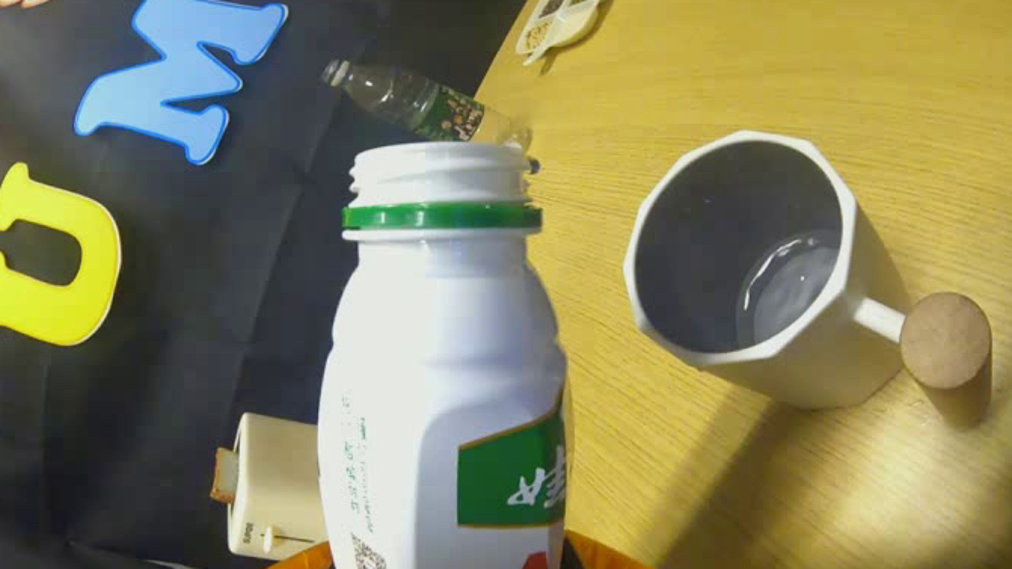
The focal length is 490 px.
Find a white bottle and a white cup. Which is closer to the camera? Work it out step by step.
White bottle: pixel (439, 424), depth ≈ 8.2 cm
White cup: pixel (708, 278), depth ≈ 16.9 cm
Depths: 8.2 < 16.9
Closer to the camera: white bottle
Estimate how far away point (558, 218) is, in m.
0.386
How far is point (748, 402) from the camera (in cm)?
19.2
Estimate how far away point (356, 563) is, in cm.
9.8
